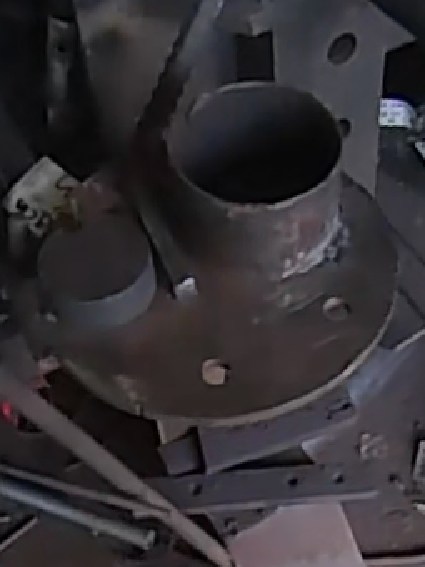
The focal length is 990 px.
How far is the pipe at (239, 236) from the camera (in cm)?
63.4
